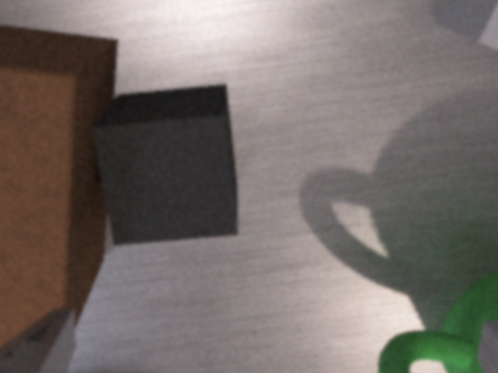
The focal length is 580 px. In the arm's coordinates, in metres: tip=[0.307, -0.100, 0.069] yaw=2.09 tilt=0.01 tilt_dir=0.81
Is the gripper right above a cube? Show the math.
Cube: pixel (168, 165)
Where the gripper would land: (259, 161)
Gap right in the image ≈ -0.027 m
Gap up in the image ≈ 0.012 m
Image right, in the arm's axes = (cos(yaw), sin(yaw)) = (cos(2.09), sin(2.09)) = (-0.496, 0.868)
Image up, in the arm's axes = (-sin(yaw), cos(yaw)) = (-0.868, -0.496)
Move = gap right × image right + gap up × image up = -0.027 × (-0.496, 0.868) + 0.012 × (-0.868, -0.496) = (0.003, -0.029) m
New position = tip + move = (0.307, -0.100) + (0.003, -0.029) = (0.310, -0.129) m
Distance to move = √(0.003² + (-0.029)²) = 0.029 m
Lined up (within 0.02 m)? 0.029 ≥ 0.02, so no
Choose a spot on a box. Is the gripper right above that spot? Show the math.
Box: pixel (0, 178)
Where the gripper would land: (259, 161)
Gap right in the image ≈ -0.066 m
Gap up in the image ≈ 0.015 m (as if seen from straight overhead; perspective puts the point's pixel below the landing spot)
Image right, in the arm's axes = (cos(yaw), sin(yaw)) = (cos(2.09), sin(2.09)) = (-0.496, 0.868)
Image up, in the arm's axes = (-sin(yaw), cos(yaw)) = (-0.868, -0.496)
Move = gap right × image right + gap up × image up = -0.066 × (-0.496, 0.868) + 0.015 × (-0.868, -0.496) = (0.020, -0.065) m
New position = tip + move = (0.307, -0.100) + (0.020, -0.065) = (0.327, -0.165) m
Distance to move = √(0.020² + (-0.065)²) = 0.068 m
Lined up (within 0.02 m)? 0.068 ≥ 0.02, so no
